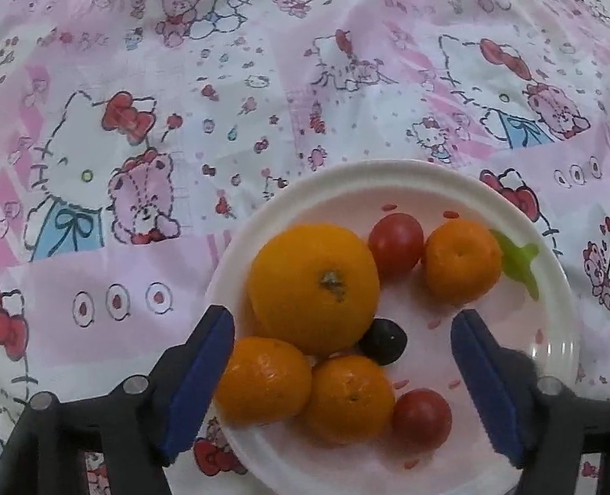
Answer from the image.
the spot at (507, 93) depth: 9.8 in
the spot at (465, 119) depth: 9.3 in
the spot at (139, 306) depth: 6.7 in
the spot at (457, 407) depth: 6.6 in
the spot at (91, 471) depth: 5.2 in
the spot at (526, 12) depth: 11.6 in
